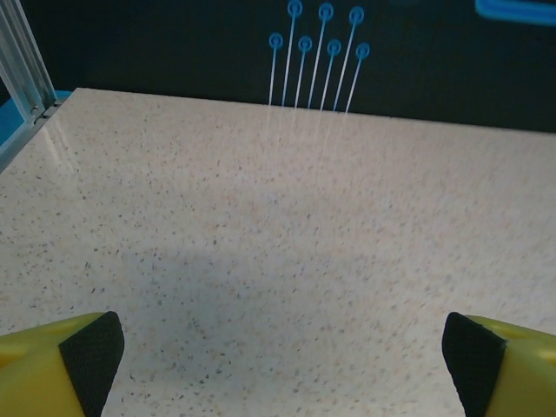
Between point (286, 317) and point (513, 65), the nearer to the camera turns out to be point (286, 317).
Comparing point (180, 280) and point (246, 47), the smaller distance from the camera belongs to point (180, 280).
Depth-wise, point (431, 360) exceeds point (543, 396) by 18.7 cm.
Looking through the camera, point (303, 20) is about 40.3 cm away.
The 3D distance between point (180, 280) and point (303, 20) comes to 33.1 cm.
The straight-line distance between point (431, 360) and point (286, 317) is 11.2 cm.
